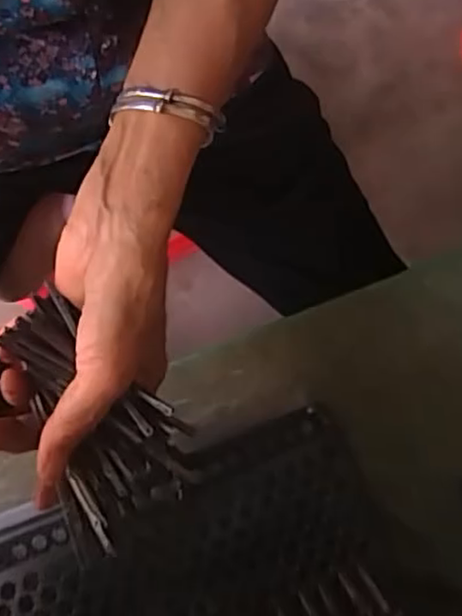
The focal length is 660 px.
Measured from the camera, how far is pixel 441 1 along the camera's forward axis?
109.6cm

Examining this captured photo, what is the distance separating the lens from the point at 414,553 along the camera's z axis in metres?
0.49

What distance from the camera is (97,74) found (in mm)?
392

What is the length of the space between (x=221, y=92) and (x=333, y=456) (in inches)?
8.31

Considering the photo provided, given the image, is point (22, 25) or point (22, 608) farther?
point (22, 608)

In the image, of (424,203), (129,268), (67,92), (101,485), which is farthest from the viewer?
(424,203)

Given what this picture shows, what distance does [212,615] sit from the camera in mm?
376

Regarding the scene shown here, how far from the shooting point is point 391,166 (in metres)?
1.10

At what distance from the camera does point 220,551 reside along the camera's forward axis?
14.85 inches

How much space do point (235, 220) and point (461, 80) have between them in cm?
71.5

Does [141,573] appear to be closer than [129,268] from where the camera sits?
No

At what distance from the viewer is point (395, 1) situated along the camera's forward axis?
1115 millimetres

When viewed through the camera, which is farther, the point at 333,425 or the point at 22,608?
the point at 333,425

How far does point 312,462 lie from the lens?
399mm

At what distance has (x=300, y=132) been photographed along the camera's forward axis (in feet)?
1.74

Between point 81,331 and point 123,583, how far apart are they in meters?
0.14

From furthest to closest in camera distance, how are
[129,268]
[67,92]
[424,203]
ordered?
[424,203] → [67,92] → [129,268]

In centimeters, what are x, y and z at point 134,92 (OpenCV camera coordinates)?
(-5.0, -11.3, 33.0)

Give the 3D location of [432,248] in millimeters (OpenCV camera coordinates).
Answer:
(309, -97, 1057)

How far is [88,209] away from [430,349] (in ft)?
0.93

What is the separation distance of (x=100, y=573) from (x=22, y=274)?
1.095ft

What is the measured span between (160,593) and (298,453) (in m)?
0.10

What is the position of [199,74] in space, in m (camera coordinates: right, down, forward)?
(-0.016, -0.121, 0.328)
